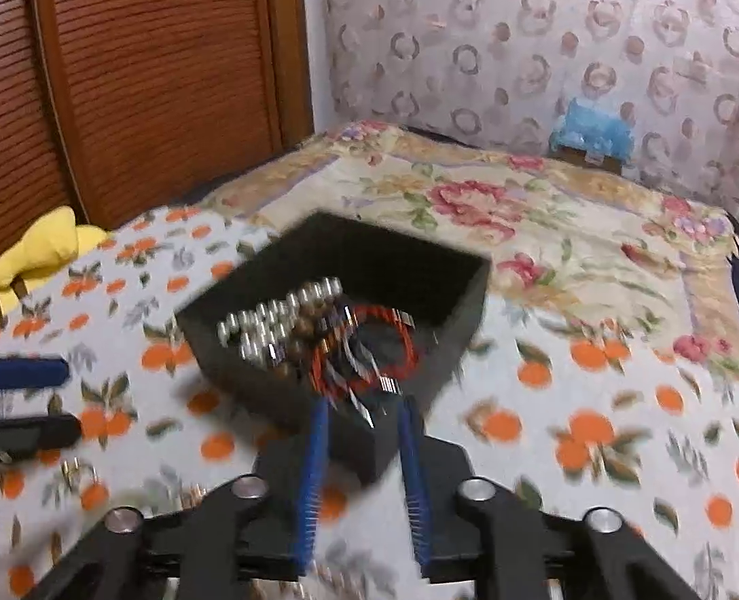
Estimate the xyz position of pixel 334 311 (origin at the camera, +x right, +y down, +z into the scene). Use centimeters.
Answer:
(-2.1, 0.7, 25.0)

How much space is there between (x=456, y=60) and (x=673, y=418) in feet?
6.526

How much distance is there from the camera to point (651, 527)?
0.150 m

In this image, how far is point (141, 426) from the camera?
0.215 metres

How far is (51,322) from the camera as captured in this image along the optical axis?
29.3cm

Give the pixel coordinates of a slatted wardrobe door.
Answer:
[24,51]

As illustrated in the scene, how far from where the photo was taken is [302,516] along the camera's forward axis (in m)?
0.072

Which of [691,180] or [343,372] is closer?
[343,372]

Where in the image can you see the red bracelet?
[365, 349]

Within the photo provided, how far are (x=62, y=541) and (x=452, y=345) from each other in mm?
240

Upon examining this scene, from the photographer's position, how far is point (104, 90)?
723 millimetres

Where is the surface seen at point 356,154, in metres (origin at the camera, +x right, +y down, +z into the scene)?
(-0.040, -0.453, 1.250)

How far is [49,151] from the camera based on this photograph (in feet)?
2.237

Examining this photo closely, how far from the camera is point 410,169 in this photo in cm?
121.1

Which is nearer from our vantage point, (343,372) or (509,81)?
(343,372)

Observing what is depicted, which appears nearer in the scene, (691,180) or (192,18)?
(192,18)

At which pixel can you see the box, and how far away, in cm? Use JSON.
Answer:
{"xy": [433, 316], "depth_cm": 26.4}

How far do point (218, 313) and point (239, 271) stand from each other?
0.092 ft

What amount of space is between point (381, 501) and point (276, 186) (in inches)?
37.27

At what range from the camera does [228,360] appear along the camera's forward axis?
0.194 m
